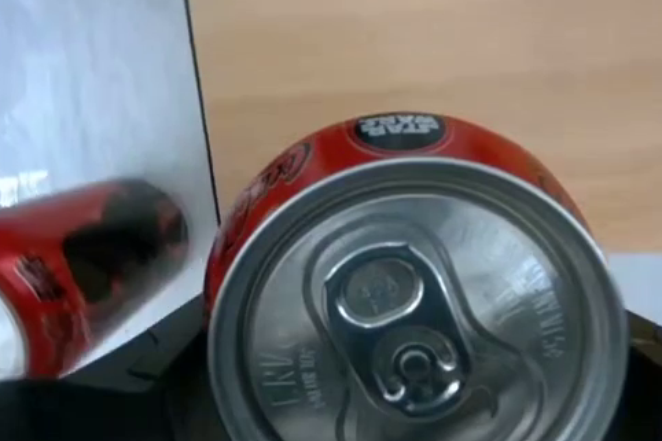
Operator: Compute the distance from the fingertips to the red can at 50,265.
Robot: about 114 millimetres
